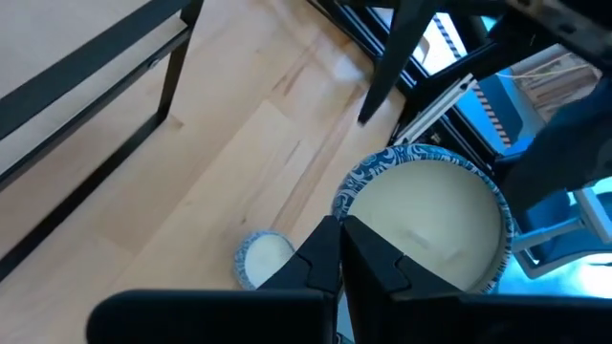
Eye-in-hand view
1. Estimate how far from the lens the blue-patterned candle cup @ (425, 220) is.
Maybe 12.0 cm.
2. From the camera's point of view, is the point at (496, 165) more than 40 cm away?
Yep.
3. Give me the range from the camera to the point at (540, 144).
It's 13.5 cm away.
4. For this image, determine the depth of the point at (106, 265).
26.1 cm from the camera.
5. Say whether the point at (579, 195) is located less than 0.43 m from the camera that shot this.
Nope.
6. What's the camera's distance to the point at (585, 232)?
Somewhere near 114.9 cm.
